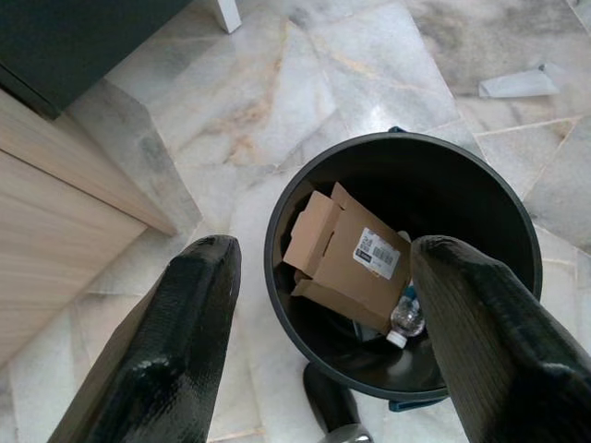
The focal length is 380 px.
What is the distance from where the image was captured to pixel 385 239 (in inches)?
22.42

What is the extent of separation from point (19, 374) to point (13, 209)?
1.524 feet

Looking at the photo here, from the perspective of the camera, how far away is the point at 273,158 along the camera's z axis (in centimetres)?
76.5

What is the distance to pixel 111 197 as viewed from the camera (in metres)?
0.512

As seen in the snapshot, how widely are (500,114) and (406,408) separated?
625 millimetres

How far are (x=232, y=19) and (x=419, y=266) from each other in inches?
34.44

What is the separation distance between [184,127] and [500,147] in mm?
651

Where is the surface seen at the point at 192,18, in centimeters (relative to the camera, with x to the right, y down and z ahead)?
(-24.7, -46.4, 87.4)

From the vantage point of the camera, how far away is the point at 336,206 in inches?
19.55

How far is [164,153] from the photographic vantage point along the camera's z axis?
0.783 meters

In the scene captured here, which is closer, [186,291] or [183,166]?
[186,291]

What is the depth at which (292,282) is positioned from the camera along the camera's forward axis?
0.469m

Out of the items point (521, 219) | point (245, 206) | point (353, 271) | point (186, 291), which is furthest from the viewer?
point (245, 206)

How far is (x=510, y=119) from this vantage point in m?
0.753

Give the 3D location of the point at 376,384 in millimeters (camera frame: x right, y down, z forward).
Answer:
(80, 172, 378)

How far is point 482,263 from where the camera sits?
74 mm

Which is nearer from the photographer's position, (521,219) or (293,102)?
(521,219)

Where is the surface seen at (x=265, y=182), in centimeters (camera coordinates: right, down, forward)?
(-6.5, -6.9, 74.9)

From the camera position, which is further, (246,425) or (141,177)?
(141,177)

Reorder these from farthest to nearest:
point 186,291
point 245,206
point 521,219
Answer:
point 245,206 > point 521,219 > point 186,291

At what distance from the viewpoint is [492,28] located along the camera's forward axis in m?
0.811

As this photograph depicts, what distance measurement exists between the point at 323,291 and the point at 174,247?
0.362 meters

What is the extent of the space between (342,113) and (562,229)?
1.567 feet
